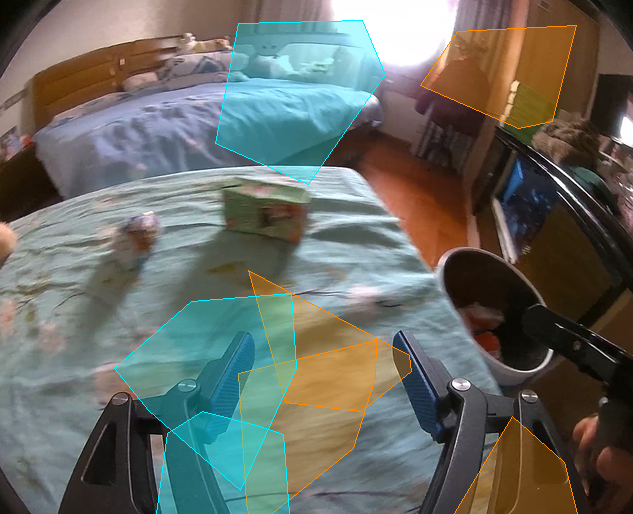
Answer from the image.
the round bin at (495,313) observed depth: 32.9 cm
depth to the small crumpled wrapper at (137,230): 17.6 cm
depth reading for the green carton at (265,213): 23.2 cm
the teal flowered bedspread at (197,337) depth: 16.1 cm
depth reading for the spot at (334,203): 30.3 cm
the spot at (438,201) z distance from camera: 151.1 cm
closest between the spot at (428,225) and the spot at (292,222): The spot at (292,222)
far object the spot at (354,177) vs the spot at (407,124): The spot at (407,124)
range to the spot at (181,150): 44.2 cm
